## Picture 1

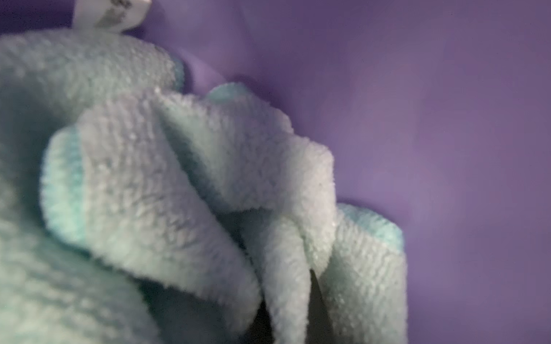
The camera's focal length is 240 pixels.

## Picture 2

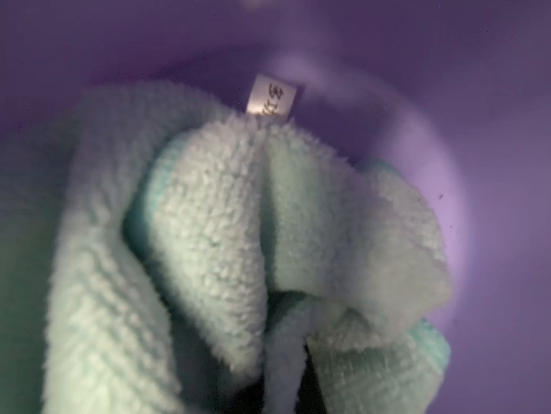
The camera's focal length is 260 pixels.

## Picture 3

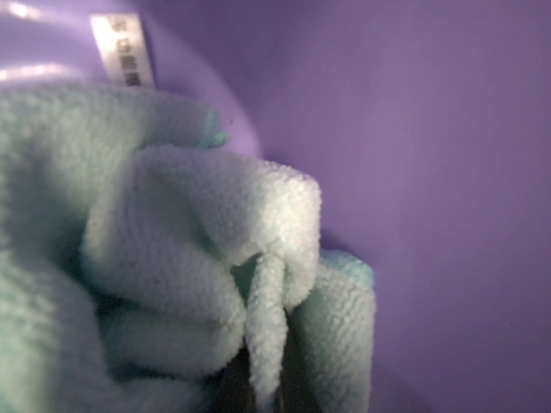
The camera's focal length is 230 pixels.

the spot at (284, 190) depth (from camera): 71 millimetres
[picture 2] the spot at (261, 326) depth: 71 millimetres
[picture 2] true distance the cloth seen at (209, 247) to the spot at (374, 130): 78 millimetres
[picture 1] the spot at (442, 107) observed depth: 67 millimetres
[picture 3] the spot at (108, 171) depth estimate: 61 millimetres
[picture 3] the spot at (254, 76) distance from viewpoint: 76 millimetres
